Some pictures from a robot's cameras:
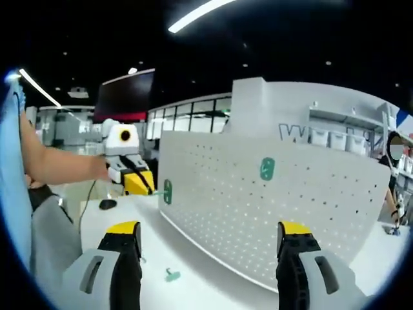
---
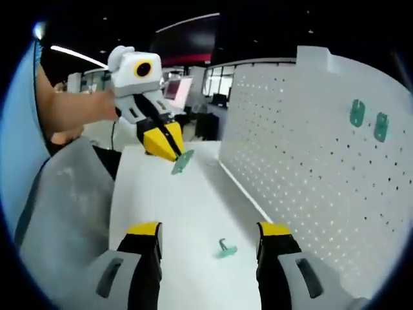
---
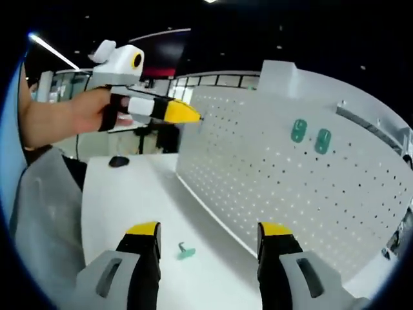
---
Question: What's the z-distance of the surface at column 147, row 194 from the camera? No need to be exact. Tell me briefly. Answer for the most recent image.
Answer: Roughly 408 millimetres.

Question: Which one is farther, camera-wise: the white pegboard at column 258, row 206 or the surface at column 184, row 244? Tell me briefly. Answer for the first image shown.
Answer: The surface at column 184, row 244, by depth.

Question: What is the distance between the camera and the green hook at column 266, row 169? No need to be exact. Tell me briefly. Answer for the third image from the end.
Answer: Its depth is about 247 millimetres.

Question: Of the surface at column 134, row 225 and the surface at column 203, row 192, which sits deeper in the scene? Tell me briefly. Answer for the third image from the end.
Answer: The more distant is the surface at column 203, row 192.

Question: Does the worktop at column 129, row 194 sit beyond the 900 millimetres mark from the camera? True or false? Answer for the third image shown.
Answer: false

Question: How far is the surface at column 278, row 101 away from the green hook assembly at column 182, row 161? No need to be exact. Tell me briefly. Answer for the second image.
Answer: Estimated: 256 millimetres.

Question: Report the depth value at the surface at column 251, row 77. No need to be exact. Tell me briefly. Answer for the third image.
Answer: 3230 millimetres from the camera.

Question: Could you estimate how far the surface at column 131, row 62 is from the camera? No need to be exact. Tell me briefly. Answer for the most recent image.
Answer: I'd estimate 133 millimetres.

